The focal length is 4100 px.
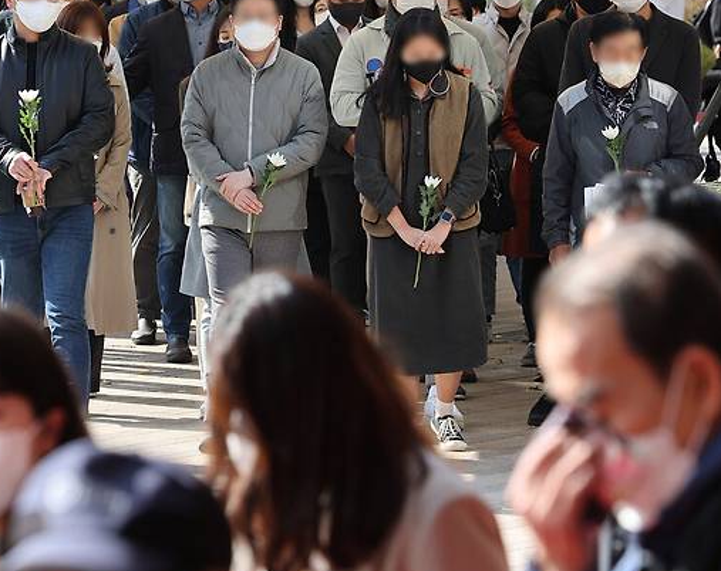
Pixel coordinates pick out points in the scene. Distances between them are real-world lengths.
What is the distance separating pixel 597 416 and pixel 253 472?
1620 mm

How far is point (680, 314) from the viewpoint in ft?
15.1

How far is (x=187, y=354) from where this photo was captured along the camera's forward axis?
22.0 m

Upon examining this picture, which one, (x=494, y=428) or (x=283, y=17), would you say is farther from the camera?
(x=283, y=17)

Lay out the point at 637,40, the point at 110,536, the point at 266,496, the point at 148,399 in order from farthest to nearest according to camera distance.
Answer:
1. the point at 148,399
2. the point at 637,40
3. the point at 266,496
4. the point at 110,536

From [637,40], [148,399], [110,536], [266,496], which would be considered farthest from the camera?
[148,399]

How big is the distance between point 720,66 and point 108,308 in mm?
10280

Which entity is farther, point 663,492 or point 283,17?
point 283,17

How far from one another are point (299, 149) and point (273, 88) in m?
0.33

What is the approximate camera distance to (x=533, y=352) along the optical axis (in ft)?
71.0

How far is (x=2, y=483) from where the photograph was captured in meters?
6.24

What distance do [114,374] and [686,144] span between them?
5513 millimetres

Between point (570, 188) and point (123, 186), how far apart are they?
342cm

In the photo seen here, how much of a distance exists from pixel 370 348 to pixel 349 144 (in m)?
12.9

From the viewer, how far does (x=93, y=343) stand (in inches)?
803

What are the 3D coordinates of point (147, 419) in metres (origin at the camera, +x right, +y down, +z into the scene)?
(-0.99, 0.62, 18.97)

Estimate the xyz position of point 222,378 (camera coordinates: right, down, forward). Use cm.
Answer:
(-21, 14, 618)

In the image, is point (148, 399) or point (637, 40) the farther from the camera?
point (148, 399)

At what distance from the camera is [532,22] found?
76.3 ft

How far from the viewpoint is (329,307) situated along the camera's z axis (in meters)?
6.28

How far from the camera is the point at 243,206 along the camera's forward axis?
686 inches

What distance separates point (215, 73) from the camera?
58.6 ft

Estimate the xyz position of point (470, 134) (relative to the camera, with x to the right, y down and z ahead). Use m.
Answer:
(0.46, -0.63, 17.11)
